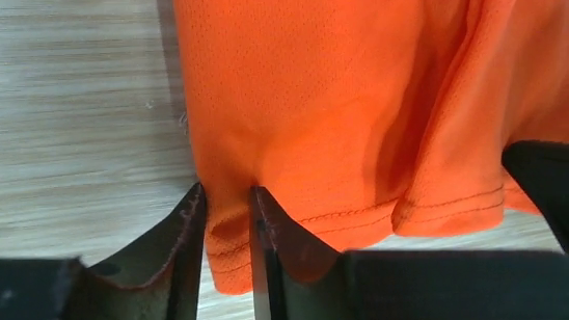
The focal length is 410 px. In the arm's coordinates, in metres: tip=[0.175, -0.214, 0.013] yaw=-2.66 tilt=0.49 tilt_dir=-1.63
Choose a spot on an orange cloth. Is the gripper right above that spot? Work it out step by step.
Orange cloth: pixel (374, 40)
Where the gripper would land: (228, 195)
Error right in the image ≈ 0.053 m
Error up in the image ≈ 0.054 m
Image right, in the arm's axes = (cos(yaw), sin(yaw)) = (cos(-2.66), sin(-2.66)) = (-0.886, -0.463)
Image up, in the arm's axes = (-sin(yaw), cos(yaw)) = (0.463, -0.886)
Move = error right × image right + error up × image up = 0.053 × (-0.886, -0.463) + 0.054 × (0.463, -0.886) = (-0.022, -0.072) m
New position = tip + move = (0.175, -0.214) + (-0.022, -0.072) = (0.153, -0.286) m
Length of the move = √((-0.022)² + (-0.072)²) = 0.075 m
Lined up (within 0.02 m)? 0.075 ≥ 0.02, so no
